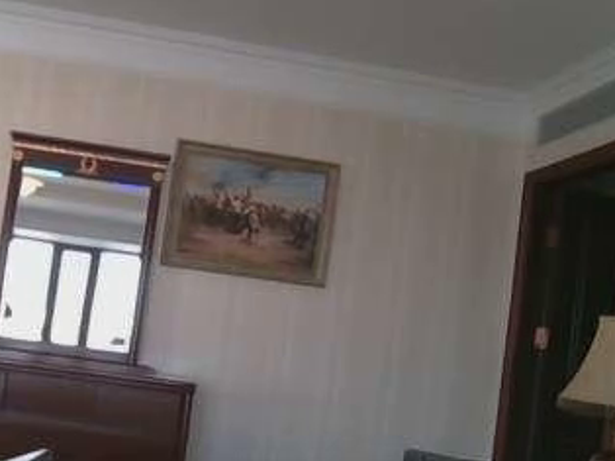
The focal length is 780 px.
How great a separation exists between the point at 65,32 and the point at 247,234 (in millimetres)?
1274

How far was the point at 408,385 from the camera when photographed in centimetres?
377.0

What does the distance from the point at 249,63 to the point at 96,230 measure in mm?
1089

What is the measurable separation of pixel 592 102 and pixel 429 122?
72.3 cm

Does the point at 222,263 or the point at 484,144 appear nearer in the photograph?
the point at 222,263

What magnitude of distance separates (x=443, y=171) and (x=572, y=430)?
4.437 feet

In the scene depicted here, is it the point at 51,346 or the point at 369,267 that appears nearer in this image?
the point at 51,346

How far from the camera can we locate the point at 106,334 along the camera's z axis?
11.190 feet

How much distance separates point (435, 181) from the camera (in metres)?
3.94

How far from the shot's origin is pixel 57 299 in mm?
3376

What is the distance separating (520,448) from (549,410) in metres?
0.22

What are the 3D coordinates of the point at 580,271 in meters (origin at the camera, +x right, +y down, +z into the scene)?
(1.265, 0.203, 3.852)

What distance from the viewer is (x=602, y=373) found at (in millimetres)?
2581

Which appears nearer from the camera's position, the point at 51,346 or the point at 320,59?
the point at 51,346

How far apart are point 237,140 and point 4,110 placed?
1.10 metres

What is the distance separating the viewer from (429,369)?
3808mm

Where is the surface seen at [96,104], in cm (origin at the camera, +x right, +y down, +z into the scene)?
(-98.5, -58.7, 356.3)

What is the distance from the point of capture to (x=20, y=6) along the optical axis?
11.277 feet

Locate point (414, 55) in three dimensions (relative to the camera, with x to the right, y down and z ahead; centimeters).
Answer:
(47.4, -79.3, 372.6)

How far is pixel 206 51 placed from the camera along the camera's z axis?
3.72 metres

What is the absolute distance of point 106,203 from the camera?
348.6 cm
